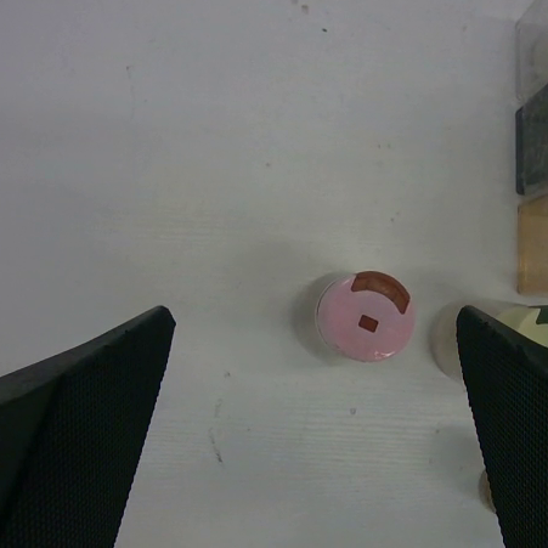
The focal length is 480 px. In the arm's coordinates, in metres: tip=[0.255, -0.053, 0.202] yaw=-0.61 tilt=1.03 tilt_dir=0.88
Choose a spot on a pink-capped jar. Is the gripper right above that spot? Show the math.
Pink-capped jar: pixel (366, 314)
Going straight down, the gripper lands at: (279, 342)
Error right in the image ~ 0.039 m
Error up in the image ~ 0.014 m
Image right, in the arm's axes = (cos(yaw), sin(yaw)) = (cos(-0.61), sin(-0.61)) = (0.820, -0.573)
Image up, in the arm's axes = (-sin(yaw), cos(yaw)) = (0.573, 0.820)
Move = error right * image right + error up * image up = 0.039 * (0.820, -0.573) + 0.014 * (0.573, 0.820) = (0.040, -0.011) m
Goal = tip + move = (0.255, -0.053) + (0.040, -0.011) = (0.295, -0.064) m
Length of the move = sqrt(0.040**2 + (-0.011)**2) = 0.041 m
Lined up (within 0.02 m)? 0.041 >= 0.02, so no
